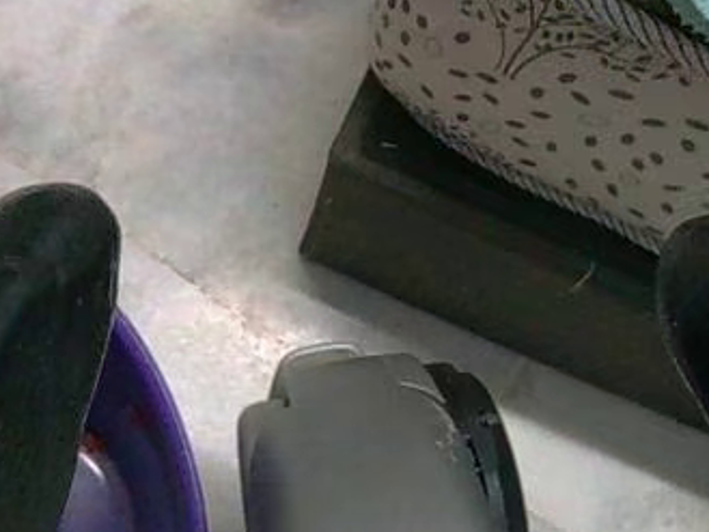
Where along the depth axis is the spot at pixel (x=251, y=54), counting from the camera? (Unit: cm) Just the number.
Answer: 65.3
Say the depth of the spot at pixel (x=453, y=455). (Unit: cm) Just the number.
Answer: 23.6
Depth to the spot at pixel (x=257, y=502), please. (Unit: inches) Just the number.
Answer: 9.1
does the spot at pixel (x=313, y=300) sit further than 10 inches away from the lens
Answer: Yes.
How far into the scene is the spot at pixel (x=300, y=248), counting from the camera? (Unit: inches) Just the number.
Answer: 23.9
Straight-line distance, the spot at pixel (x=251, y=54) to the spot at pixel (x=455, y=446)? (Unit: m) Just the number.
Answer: 0.475
